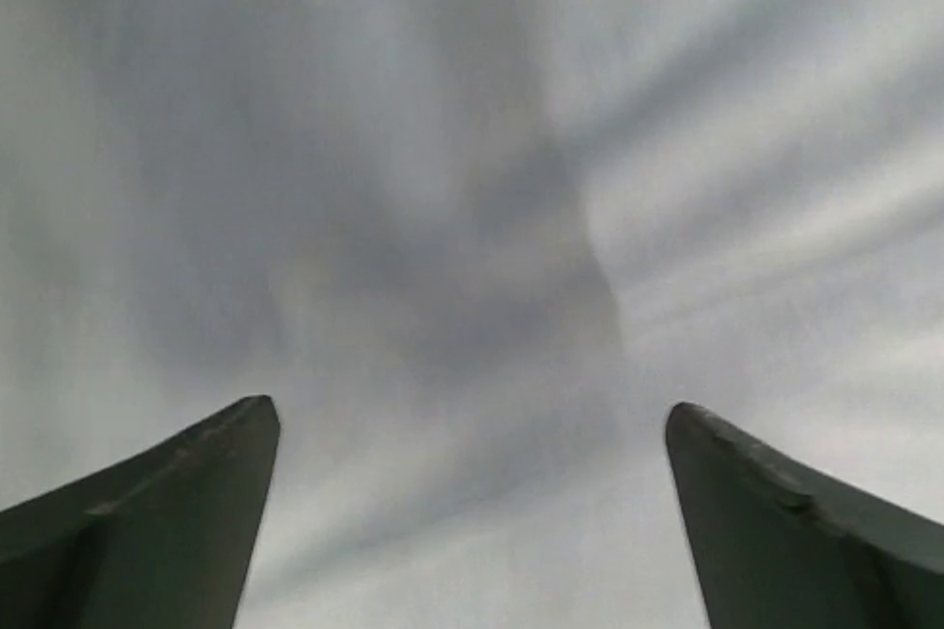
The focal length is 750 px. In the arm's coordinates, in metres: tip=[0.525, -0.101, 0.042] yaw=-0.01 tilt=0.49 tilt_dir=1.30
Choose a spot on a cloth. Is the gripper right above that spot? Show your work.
Cloth: at (488, 160)
Where the gripper would land: (456, 358)
Offset right in the picture ≈ 0.007 m
Offset up in the picture ≈ 0.046 m
Picture right, in the arm's axes = (cos(yaw), sin(yaw)) = (cos(-0.01), sin(-0.01)) = (1.000, -0.010)
Picture up, in the arm's axes = (-sin(yaw), cos(yaw)) = (0.010, 1.000)
Move = offset right × picture right + offset up × picture up = 0.007 × (1.000, -0.010) + 0.046 × (0.010, 1.000) = (0.007, 0.046) m
New position = tip + move = (0.525, -0.101) + (0.007, 0.046) = (0.532, -0.055) m
Distance to move = √(0.007² + 0.046²) = 0.047 m
Lined up (within 0.02 m)? 0.047 ≥ 0.02, so no
